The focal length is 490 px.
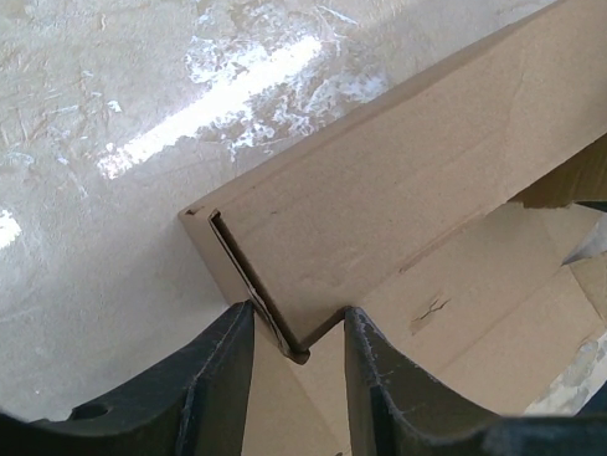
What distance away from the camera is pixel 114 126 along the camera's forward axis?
20.4cm

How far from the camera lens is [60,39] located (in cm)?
19.7

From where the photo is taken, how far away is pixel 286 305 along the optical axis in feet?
0.442

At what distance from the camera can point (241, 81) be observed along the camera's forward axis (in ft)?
0.725

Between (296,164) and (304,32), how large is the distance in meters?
0.121

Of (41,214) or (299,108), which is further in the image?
(299,108)

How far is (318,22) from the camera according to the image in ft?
0.762

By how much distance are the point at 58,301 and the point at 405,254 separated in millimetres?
142

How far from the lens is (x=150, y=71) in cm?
20.8

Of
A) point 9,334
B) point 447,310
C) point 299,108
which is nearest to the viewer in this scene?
point 9,334

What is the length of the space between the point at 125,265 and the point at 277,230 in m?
0.101

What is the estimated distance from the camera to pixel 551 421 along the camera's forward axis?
3.2 centimetres

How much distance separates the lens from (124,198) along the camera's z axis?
206 mm

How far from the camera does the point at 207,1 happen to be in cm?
21.5

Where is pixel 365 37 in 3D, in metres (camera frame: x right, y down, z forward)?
(0.031, -0.095, 0.241)

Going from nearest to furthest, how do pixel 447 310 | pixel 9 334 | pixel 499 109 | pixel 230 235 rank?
pixel 230 235, pixel 499 109, pixel 9 334, pixel 447 310

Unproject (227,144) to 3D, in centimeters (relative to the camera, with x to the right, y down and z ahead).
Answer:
(-3.4, -3.7, 22.0)

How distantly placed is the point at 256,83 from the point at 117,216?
0.279ft

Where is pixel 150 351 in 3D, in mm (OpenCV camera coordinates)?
(-66, 53, 211)

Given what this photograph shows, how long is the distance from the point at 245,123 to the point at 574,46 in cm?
13.5

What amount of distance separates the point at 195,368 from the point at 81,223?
0.433 feet

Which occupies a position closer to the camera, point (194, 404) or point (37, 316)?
point (194, 404)

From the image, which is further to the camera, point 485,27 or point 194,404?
point 485,27
